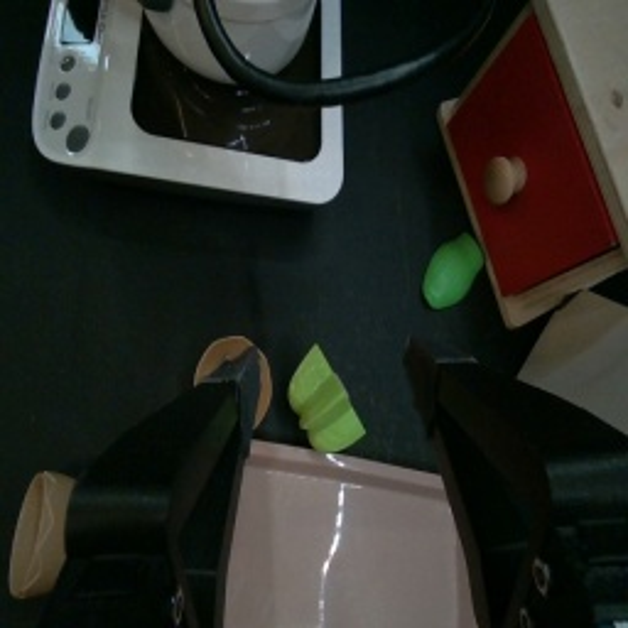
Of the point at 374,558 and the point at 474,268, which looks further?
the point at 474,268

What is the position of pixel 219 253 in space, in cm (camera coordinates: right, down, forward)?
(-6.1, -2.8, 24.4)

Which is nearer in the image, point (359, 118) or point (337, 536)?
point (337, 536)

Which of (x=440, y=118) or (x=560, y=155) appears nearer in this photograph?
(x=560, y=155)

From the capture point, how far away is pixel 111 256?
22.6 centimetres

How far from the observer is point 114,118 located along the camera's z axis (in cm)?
21.3

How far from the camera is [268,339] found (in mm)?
241

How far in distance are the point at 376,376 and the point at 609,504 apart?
0.185 m

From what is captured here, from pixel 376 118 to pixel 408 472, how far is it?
0.194 m

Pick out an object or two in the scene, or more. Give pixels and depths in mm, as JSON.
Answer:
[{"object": "pink tray", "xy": [369, 540], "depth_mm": 233}]

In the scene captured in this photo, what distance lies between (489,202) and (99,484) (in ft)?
0.875

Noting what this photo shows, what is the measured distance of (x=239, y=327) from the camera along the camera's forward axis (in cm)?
23.7

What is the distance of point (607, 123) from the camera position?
0.200m

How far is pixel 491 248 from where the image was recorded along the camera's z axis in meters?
0.275

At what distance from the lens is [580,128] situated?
0.671ft

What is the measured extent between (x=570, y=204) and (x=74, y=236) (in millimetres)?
286

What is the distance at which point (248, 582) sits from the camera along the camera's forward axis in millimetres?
211

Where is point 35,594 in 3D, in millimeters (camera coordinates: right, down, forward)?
(-129, 97, 175)
